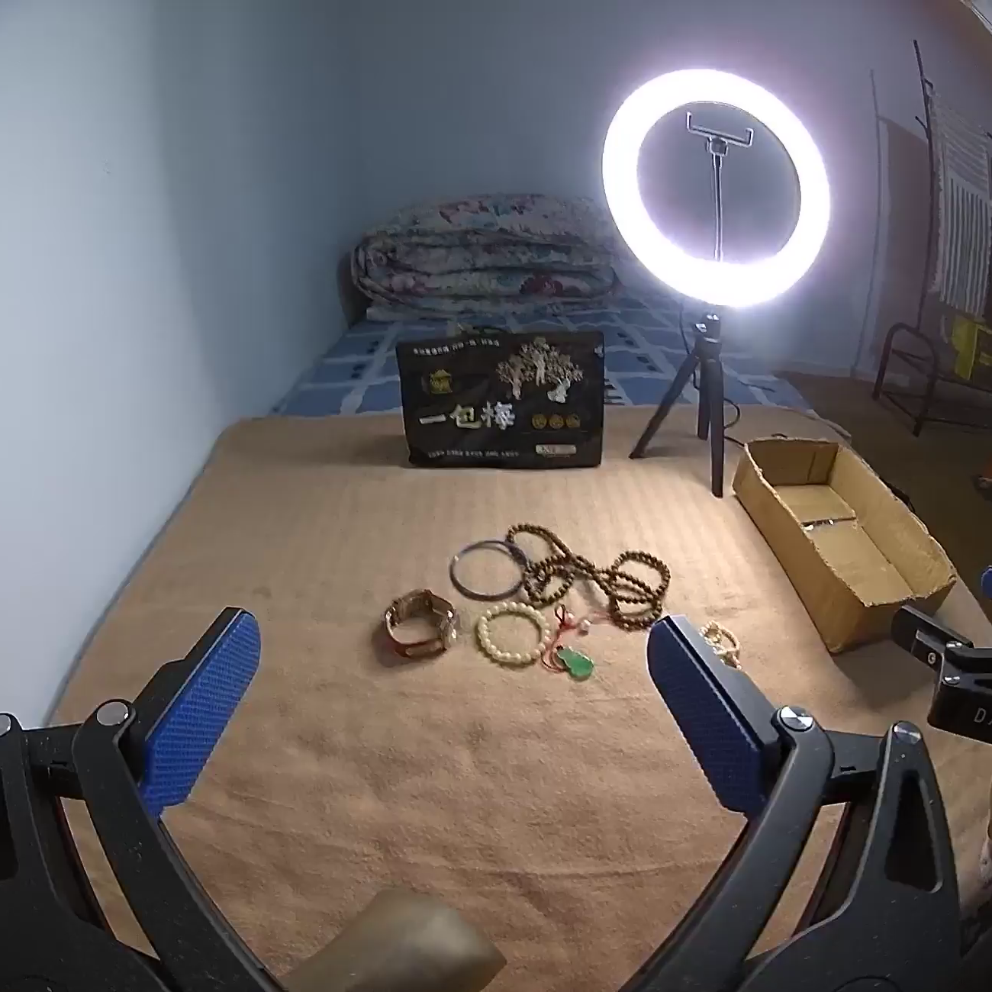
Input: Regardless of distance from the camera, which is larger, the black snack bag at (487,400) or the brown-strap watch at (415,604)?
Output: black snack bag
Input: What horizontal direction, left or right, takes the tripod at (703,359) to the brown-strap watch at (415,604) in this picture?
Output: left
Input: If the tripod at (703,359) stays put, which way does the black snack bag at (487,400) go to reach it, right or left?
Output: right
